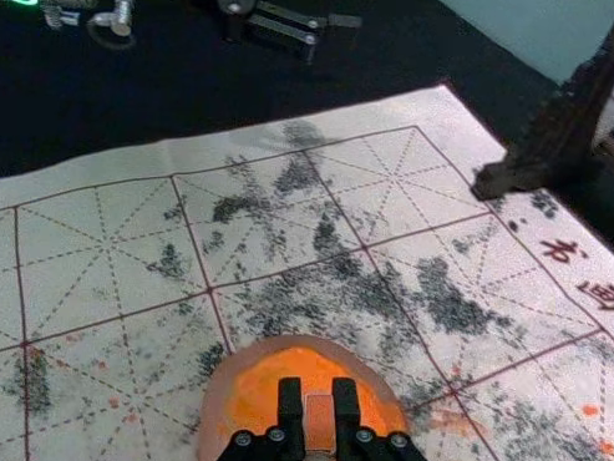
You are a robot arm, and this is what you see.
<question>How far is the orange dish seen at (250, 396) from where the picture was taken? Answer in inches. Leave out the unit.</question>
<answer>8.7</answer>
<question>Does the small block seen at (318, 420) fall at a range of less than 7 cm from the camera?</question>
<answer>no</answer>
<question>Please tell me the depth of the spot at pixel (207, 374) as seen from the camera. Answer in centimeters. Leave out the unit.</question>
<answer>24.4</answer>
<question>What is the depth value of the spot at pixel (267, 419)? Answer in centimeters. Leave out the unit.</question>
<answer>21.4</answer>
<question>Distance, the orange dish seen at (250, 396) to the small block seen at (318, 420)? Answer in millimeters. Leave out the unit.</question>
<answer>84</answer>
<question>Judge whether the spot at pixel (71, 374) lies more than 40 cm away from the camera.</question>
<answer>no</answer>
